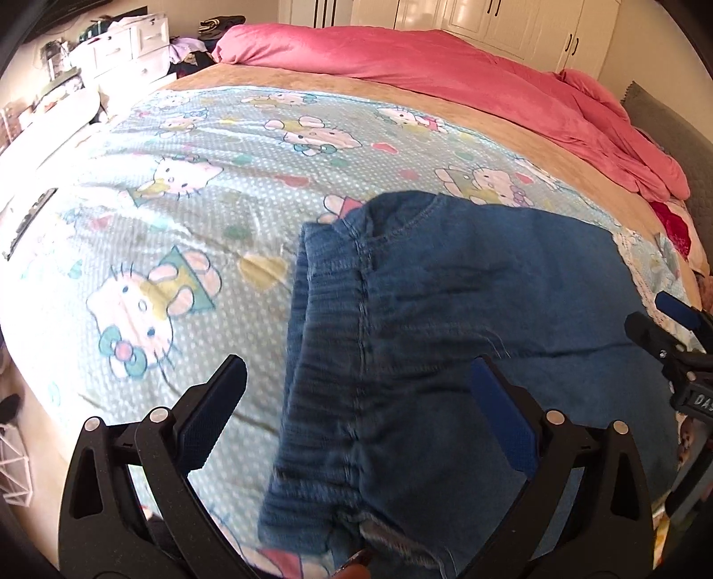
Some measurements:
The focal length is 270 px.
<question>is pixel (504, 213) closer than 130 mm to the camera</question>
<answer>No</answer>
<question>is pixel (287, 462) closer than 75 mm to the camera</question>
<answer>No</answer>
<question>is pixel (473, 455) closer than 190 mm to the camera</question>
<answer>Yes</answer>
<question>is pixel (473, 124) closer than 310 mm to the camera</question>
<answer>No</answer>
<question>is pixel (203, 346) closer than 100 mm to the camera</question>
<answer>No</answer>
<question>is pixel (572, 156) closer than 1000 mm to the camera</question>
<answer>Yes</answer>
